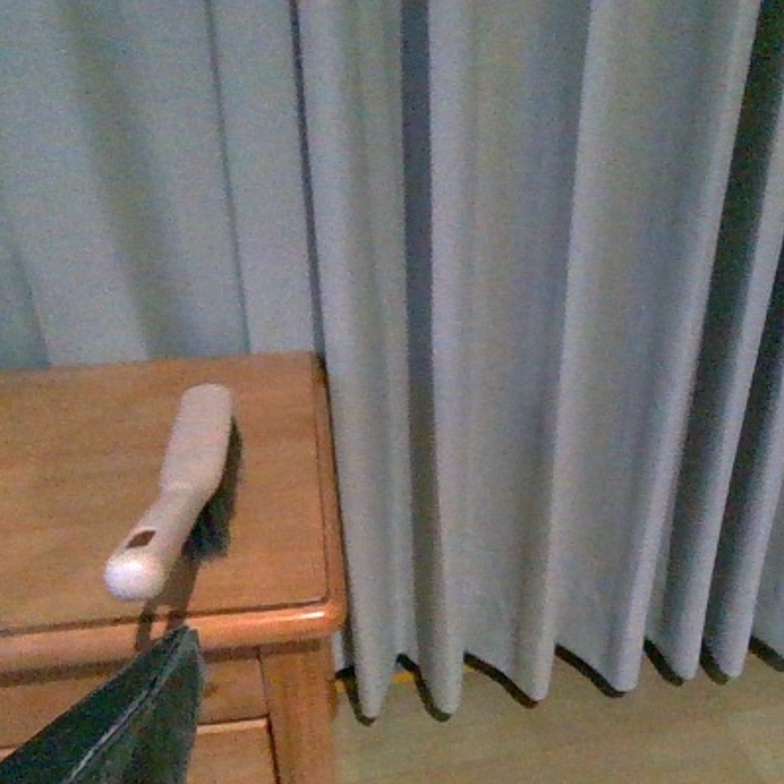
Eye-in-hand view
Q1. Identify whether the off-white plastic handle near (176, 495) is left or right of the gripper in the image. Tell me briefly.
A1. Confirmed: left.

Q2. how far is the off-white plastic handle near (176, 495) in front of gripper along the direction its pointing
Tell me briefly.
A2. Approximately 0.299 m.

